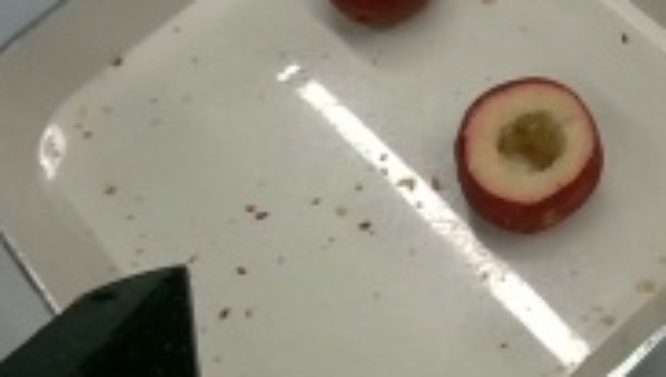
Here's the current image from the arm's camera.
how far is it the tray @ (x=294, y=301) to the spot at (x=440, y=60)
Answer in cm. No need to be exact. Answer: 7
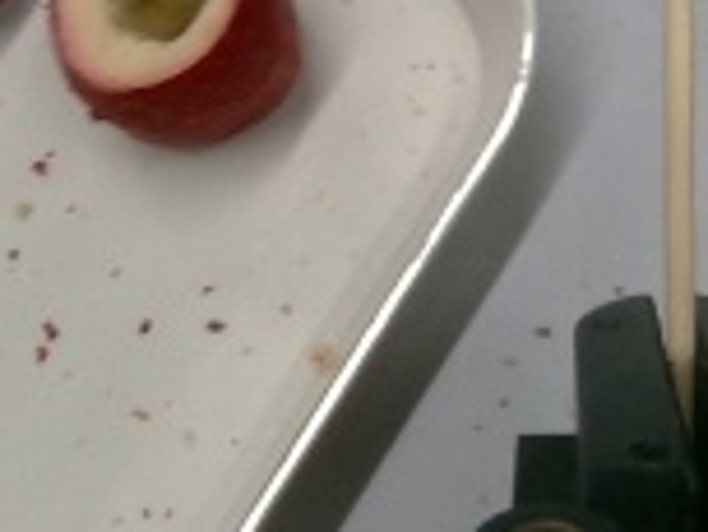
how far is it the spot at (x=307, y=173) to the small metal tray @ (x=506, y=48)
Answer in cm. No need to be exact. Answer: 3
